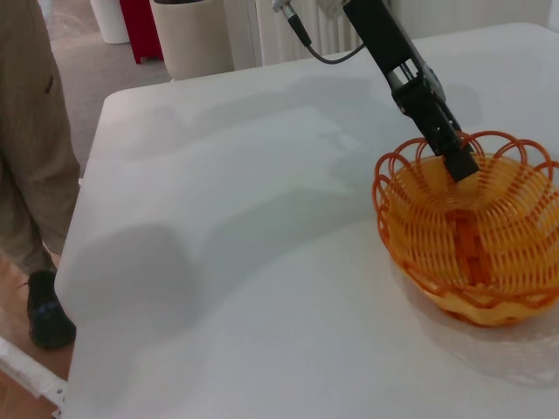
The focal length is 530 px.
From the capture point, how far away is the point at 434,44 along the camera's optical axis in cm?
71.4

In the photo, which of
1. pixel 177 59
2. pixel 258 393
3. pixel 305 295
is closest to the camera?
pixel 258 393

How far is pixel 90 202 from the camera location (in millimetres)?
478

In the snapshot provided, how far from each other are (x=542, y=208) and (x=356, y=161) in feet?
0.551

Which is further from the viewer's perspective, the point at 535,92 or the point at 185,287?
the point at 535,92

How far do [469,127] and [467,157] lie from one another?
162mm

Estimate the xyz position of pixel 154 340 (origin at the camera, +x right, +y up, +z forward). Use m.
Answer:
(-0.081, -0.081, 0.330)

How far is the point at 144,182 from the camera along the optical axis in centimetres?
49.6

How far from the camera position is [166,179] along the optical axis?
1.628 ft

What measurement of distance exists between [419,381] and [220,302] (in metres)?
0.136

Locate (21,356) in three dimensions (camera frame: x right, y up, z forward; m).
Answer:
(-0.625, -0.347, 1.267)

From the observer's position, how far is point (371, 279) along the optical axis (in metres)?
0.353

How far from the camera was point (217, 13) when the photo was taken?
6.991ft

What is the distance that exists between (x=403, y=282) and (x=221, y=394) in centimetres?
13.7

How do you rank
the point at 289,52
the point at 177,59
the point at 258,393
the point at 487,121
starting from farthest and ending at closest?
the point at 177,59, the point at 289,52, the point at 487,121, the point at 258,393

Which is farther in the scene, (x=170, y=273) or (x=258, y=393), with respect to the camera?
(x=170, y=273)

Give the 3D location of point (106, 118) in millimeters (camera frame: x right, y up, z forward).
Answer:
(-213, 110, 635)

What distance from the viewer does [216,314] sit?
0.342 meters

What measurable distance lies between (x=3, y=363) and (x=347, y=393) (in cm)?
123.4

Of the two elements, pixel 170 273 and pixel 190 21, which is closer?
pixel 170 273

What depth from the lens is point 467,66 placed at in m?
0.638

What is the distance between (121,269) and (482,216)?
0.266 metres

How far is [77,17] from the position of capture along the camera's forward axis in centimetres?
407.9
